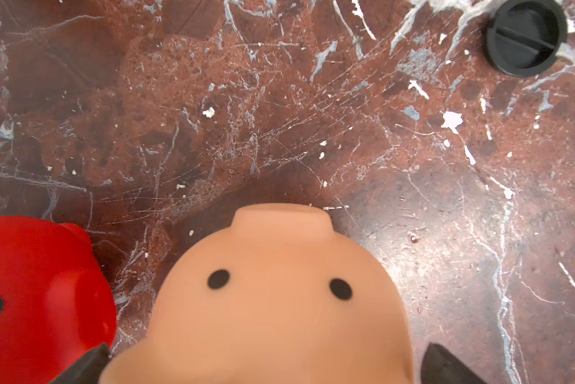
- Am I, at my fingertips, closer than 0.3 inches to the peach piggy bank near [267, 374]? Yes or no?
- no
